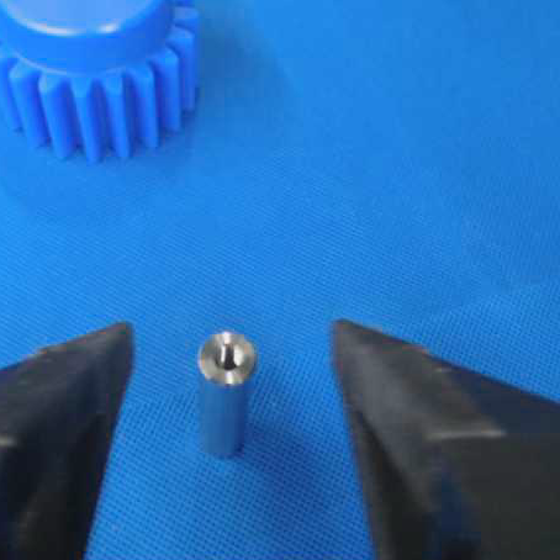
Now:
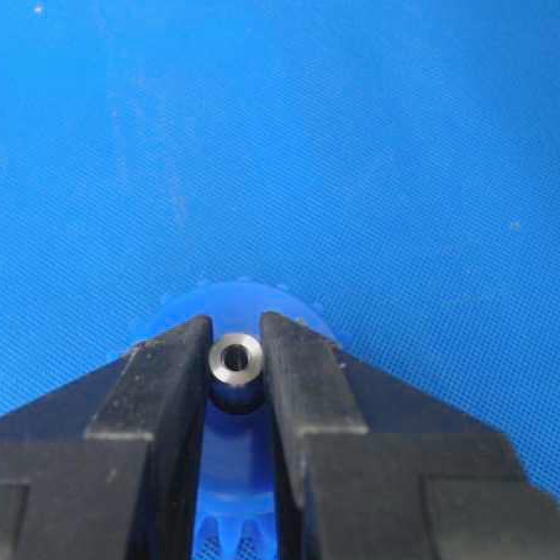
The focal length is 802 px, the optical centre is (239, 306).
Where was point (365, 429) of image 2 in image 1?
on the gripper
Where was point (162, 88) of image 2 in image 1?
out of view
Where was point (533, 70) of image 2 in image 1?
out of view
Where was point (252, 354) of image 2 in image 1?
moved
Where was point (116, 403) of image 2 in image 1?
on the gripper
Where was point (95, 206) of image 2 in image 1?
out of view
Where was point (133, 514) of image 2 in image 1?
on the gripper
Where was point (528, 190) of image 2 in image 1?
out of view
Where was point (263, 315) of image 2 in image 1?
moved
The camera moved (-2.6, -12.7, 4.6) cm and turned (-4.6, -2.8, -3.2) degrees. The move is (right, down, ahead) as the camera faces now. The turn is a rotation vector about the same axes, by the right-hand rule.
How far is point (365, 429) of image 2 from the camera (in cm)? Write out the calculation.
In image 1: it moves with the camera, so can't triangulate
Depth by eye ~ 9.3 cm
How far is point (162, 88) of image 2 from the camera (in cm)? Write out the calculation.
In image 1: out of view, so can't triangulate
Depth by eye ~ 25.0 cm
